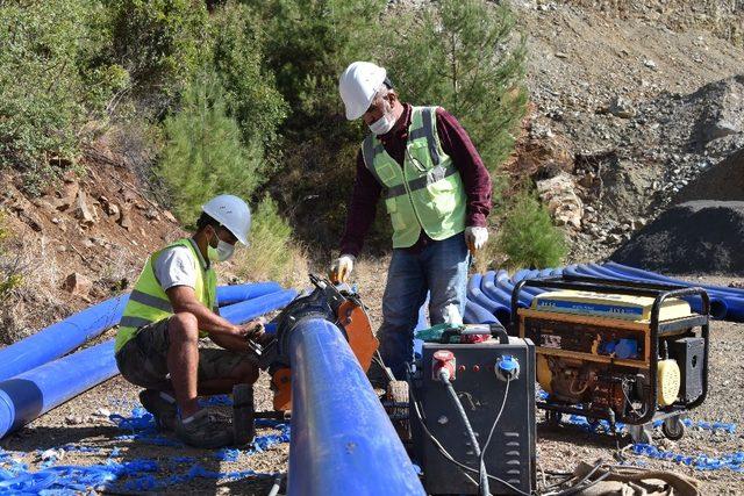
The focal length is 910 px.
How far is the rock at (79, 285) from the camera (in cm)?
834.4
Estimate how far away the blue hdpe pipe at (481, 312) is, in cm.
803.1
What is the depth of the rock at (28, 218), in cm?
922.7
